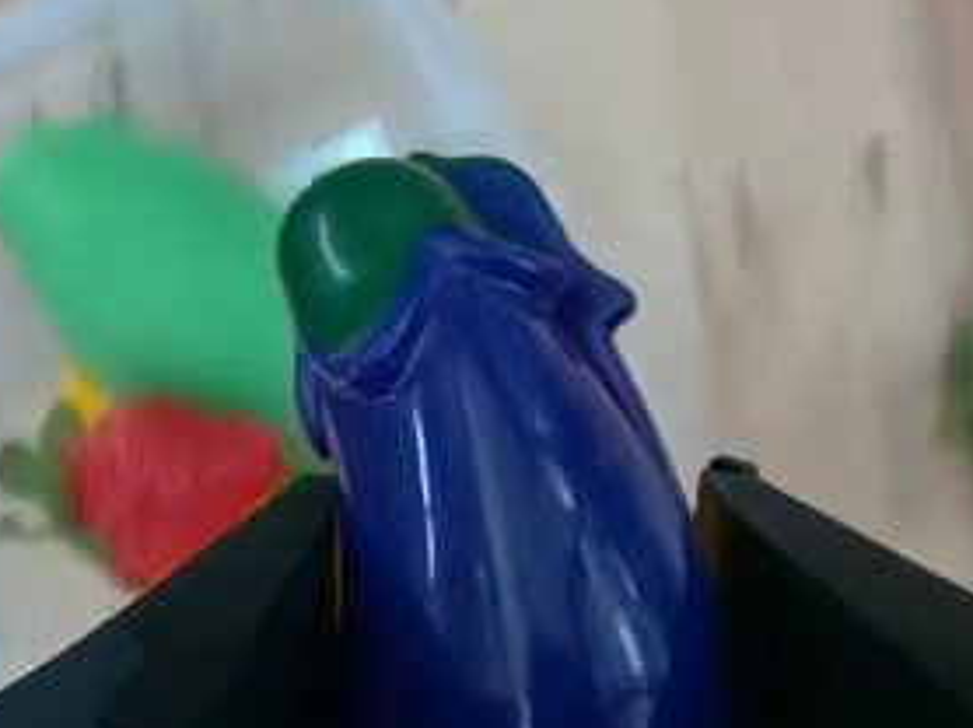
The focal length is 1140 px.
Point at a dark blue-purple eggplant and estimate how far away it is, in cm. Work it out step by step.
Location: (509, 488)
Edge pixels: (344, 565), (693, 537)
Span in pixels = sqrt((693 - 344)**2 + (565 - 537)**2) = 350 px
Physical span ~ 2.7 cm
Distance from the camera = focal length * physical span / span in pixels = 1140 * 2.7 / 350 = 8.8 cm
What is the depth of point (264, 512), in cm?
9.6
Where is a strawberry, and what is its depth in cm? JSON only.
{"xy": [159, 484], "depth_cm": 18.1}
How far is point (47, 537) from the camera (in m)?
0.214
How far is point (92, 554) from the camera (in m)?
0.183
